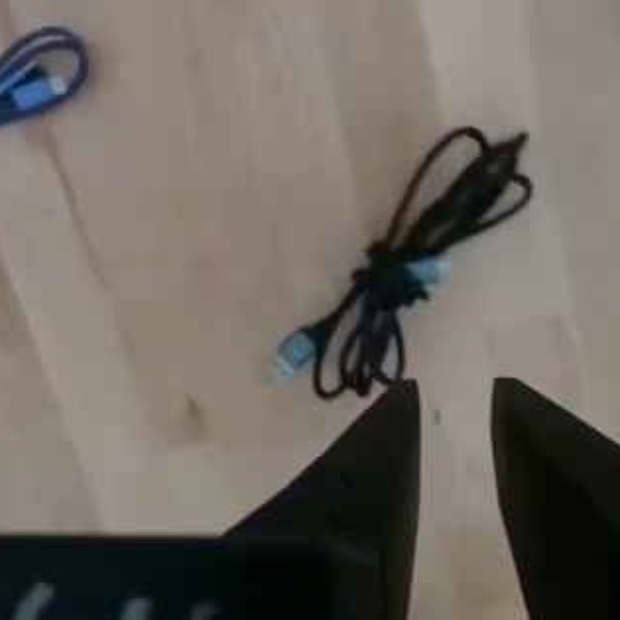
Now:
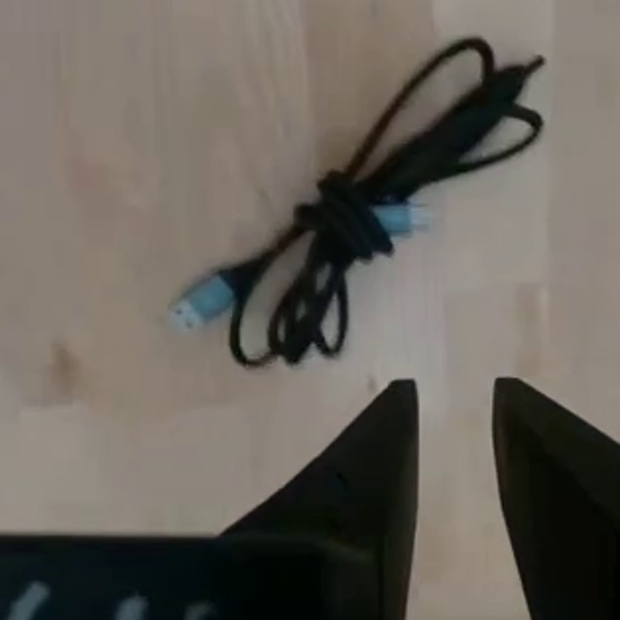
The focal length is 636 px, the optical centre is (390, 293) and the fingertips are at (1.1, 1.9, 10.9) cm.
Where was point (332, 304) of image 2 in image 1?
[391, 345]
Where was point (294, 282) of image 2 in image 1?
[355, 329]
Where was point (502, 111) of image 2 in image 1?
[504, 179]
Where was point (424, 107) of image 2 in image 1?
[435, 185]
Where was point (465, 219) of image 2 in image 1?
[494, 267]
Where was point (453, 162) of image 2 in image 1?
[469, 223]
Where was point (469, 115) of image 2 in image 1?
[474, 187]
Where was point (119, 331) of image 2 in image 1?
[232, 382]
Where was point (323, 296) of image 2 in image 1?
[379, 337]
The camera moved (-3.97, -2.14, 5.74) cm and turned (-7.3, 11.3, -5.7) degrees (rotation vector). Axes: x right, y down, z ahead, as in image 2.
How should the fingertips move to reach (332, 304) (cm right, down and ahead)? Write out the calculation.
In image 1: (391, 345)
Lens distortion: small
Without the rotation = (391, 345) rotated by (7.3, -11.3, 5.7) degrees = (263, 257)
Shift in x = 263 - 332 = -69 px
Pixels from centre = 263 - 390 = -127 px
Depth = (focal length * move right - pixels from centre * move ahead) / shift = (636 * (-3.97) - (-127) * 5.74) / (-69) = (-2524.92 - (-728.98)) / (-69) = -1795.94 / (-69) = 26.0 cm
Right of the camera = (x - centre x) * depth / focal length = (332 - 390) * 26.0 / 636 = -2.4 cm
Down from the camera = (y - centre y) * depth / focal length = (304 - 293) * 26.0 / 636 = 0.4 cm
From the fingertips = (right, down, depth) - fingertips = (-2.4, 0.4, 26.0) - (1.1, 1.9, 10.9) = (-3.5, -1.5, 15.1) cm
Is that point where the fingertips would close? no
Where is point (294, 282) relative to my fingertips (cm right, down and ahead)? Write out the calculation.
In image 1: (355, 329)
Lens distortion: small
Without the rotation = (355, 329) rotated by (7.3, -11.3, 5.7) degrees = (227, 237)
Shift in x = 227 - 294 = -67 px
Pixels from centre = 227 - 390 = -163 px
Depth = (focal length * move right - pixels from centre * move ahead) / shift = (636 * (-3.97) - (-163) * 5.74) / (-67) = (-2524.92 - (-935.62)) / (-67) = -1589.3 / (-67) = 23.7 cm
Right of the camera = (x - centre x) * depth / focal length = (294 - 390) * 23.7 / 636 = -3.6 cm
Down from the camera = (y - centre y) * depth / focal length = (282 - 293) * 23.7 / 636 = -0.4 cm
From the fingertips = (right, down, depth) - fingertips = (-3.6, -0.4, 23.7) - (1.1, 1.9, 10.9) = (-4.7, -2.3, 12.8) cm
Is that point where the fingertips would close? no
